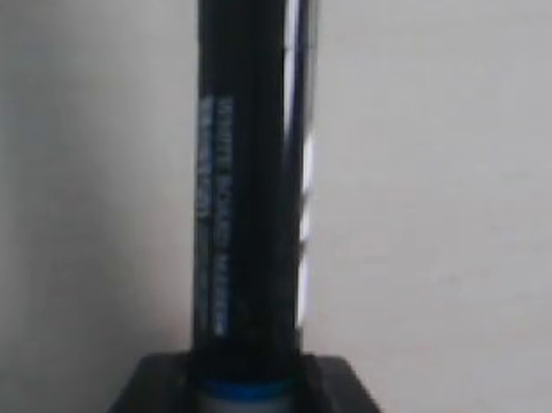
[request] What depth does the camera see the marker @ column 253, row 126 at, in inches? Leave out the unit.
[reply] 3.8
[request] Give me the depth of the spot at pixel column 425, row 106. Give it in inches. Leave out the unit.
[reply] 5.4
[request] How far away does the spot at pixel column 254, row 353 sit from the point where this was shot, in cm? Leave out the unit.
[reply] 10.4
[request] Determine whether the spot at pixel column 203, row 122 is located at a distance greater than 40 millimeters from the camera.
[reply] Yep.
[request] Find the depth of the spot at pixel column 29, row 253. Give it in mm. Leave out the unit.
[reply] 130
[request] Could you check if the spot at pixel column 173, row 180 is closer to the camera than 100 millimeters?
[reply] Nope.
